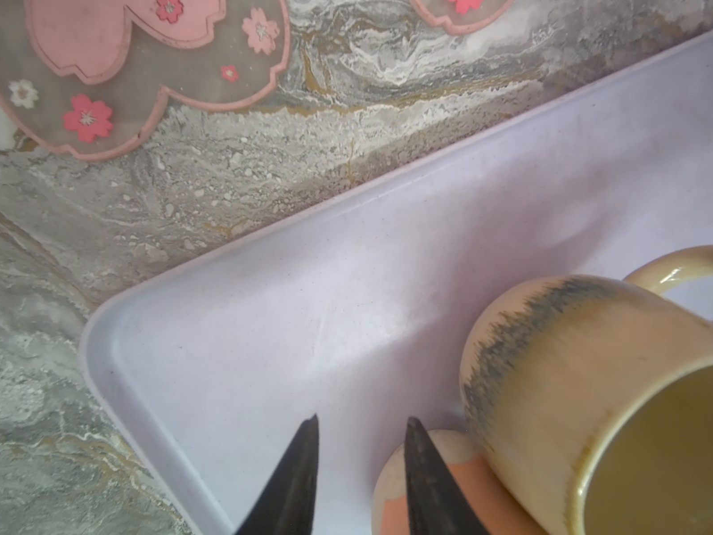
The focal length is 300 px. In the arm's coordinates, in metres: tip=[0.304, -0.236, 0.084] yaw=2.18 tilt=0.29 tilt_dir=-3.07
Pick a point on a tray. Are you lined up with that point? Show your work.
Tray: pixel (322, 318)
Spot straight below the gripper: (339, 331)
Offset right in the picture: about -0.008 m
Offset up in the picture: about 0.008 m
Picture right, in the arm's axes = (cos(yaw), sin(yaw)) = (cos(2.18), sin(2.18)) = (-0.572, 0.820)
Picture up, in the arm's axes = (-sin(yaw), cos(yaw)) = (-0.820, -0.572)
Move = offset right * picture right + offset up * picture up = -0.008 * (-0.572, 0.820) + 0.008 * (-0.820, -0.572) = (-0.002, -0.011) m
Target = tip + move = (0.304, -0.236) + (-0.002, -0.011) = (0.302, -0.247) m
Length of the move = sqrt((-0.002)^2 + (-0.011)^2) = 0.011 m
Lined up (within 0.02 m)? 0.011 < 0.02, so yes
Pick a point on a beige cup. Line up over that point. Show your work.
Beige cup: pixel (628, 404)
Spot straight below the gripper: (339, 331)
Offset right in the picture: about 0.077 m
Offset up in the picture: about 0.013 m, ignoring height (the point only appears below the landing spot because of the viewpoint)
Picture right, in the arm's axes = (cos(yaw), sin(yaw)) = (cos(2.18), sin(2.18)) = (-0.572, 0.820)
Picture up, in the arm's axes = (-sin(yaw), cos(yaw)) = (-0.820, -0.572)
Move = offset right * picture right + offset up * picture up = 0.077 * (-0.572, 0.820) + 0.013 * (-0.820, -0.572) = (-0.055, 0.056) m
Target = tip + move = (0.304, -0.236) + (-0.055, 0.056) = (0.249, -0.180) m
Length of the move = sqrt((-0.055)^2 + 0.056^2) = 0.078 m
Lined up before the move (within 0.02 m)? 0.078 >= 0.02, so no
